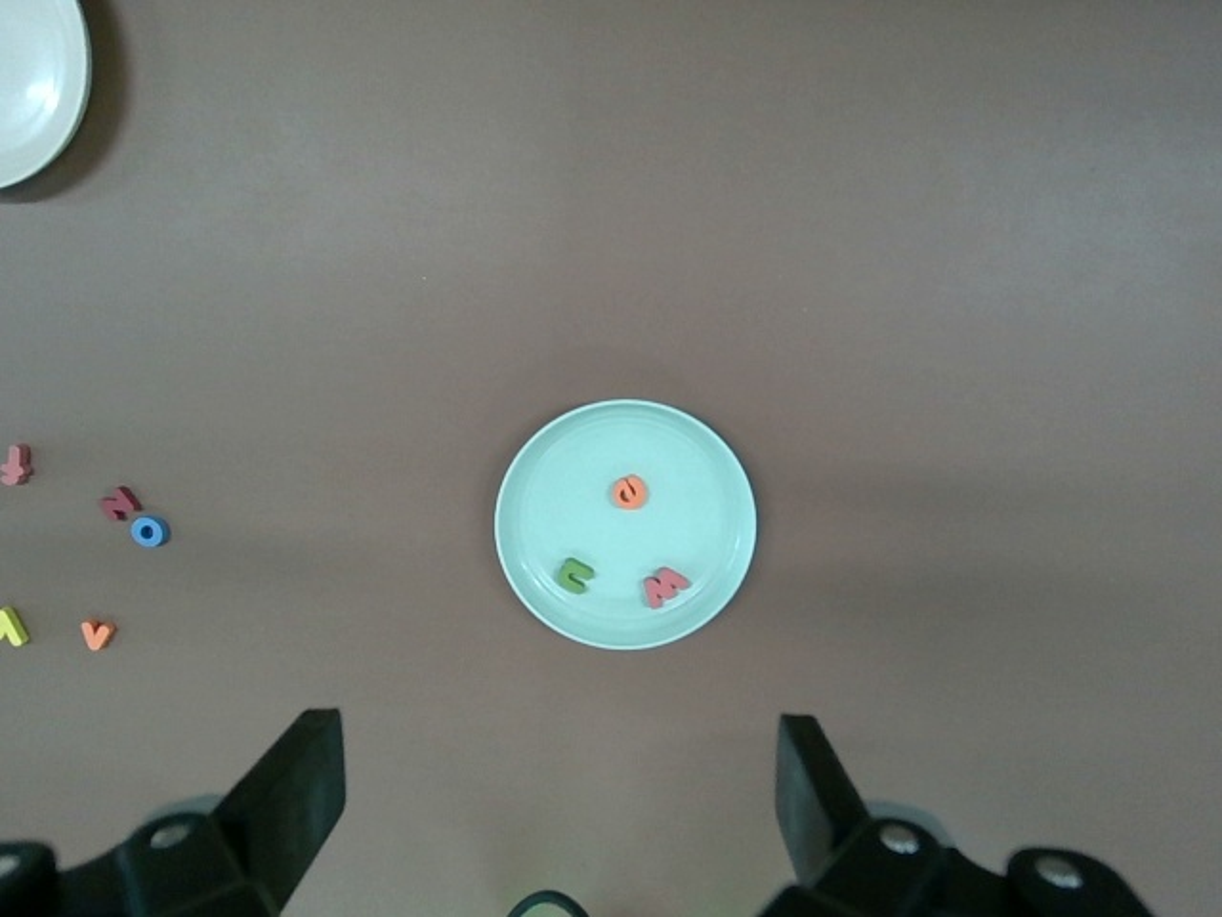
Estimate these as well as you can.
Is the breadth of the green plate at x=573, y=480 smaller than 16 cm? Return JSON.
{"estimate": false}
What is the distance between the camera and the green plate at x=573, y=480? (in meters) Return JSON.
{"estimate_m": 0.575}
